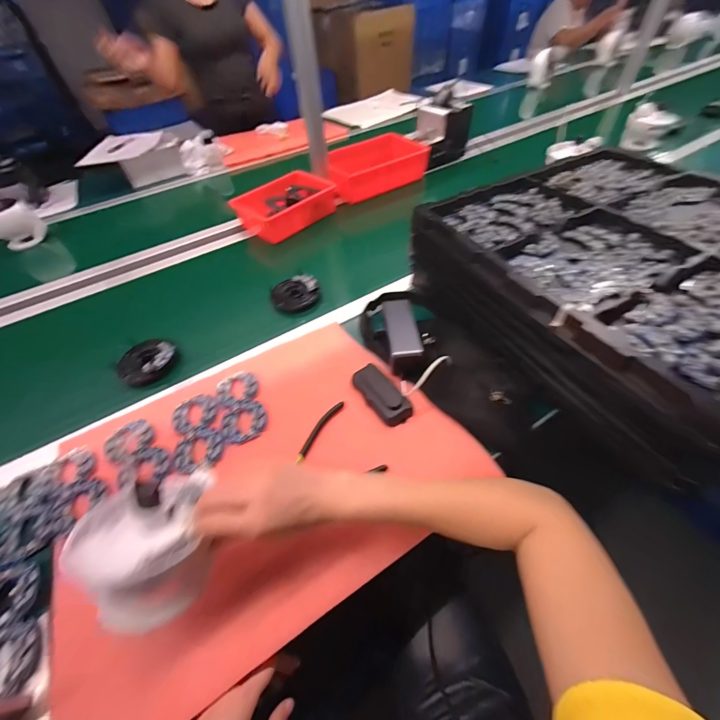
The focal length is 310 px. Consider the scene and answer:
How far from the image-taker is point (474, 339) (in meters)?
0.501

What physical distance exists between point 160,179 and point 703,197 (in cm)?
153.3

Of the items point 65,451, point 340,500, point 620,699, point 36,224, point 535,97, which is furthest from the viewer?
point 535,97

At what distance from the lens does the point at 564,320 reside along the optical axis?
0.387 meters

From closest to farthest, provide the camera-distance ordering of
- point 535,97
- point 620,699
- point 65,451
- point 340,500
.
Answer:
1. point 620,699
2. point 340,500
3. point 65,451
4. point 535,97

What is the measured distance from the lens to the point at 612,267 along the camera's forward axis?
44.8 cm

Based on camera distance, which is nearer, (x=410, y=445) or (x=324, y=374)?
(x=410, y=445)

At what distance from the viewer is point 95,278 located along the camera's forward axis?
2.504ft

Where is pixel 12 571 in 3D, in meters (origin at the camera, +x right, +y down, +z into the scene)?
(-0.404, 0.246, 0.365)

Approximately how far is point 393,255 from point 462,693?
1.007m

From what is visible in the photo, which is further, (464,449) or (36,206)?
(36,206)

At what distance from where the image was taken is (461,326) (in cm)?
52.3

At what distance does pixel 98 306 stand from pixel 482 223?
87.6cm

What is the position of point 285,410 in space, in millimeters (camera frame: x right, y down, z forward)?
(-114, 76, 477)

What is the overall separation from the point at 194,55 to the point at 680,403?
1.864m

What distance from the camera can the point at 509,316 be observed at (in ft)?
1.484

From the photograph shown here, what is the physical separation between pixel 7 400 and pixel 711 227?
146.2 centimetres

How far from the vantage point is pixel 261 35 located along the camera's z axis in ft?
4.336

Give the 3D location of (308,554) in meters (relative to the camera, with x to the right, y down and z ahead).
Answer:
(-0.061, 0.232, 0.375)

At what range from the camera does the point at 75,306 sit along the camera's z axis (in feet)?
2.429

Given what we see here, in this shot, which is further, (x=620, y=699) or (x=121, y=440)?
(x=121, y=440)

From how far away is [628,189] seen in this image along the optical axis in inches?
23.36

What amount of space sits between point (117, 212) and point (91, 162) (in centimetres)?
18.7
